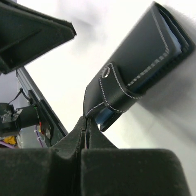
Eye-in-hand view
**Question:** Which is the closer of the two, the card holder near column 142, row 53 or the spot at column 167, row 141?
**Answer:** The card holder near column 142, row 53

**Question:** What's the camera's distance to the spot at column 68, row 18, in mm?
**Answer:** Approx. 266 millimetres

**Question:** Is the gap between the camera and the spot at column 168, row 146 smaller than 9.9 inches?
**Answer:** Yes

